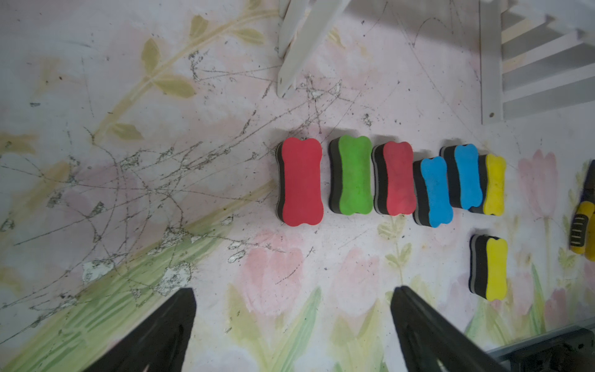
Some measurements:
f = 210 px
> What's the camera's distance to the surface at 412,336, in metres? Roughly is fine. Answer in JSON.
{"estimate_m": 0.08}
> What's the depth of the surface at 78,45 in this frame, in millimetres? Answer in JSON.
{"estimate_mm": 151}
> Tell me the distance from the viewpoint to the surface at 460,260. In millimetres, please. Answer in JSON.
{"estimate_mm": 267}
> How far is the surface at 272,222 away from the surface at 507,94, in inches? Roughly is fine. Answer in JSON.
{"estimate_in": 13}
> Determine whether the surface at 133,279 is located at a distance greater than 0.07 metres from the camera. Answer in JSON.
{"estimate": true}
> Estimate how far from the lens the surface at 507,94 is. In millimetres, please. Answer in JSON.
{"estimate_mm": 264}
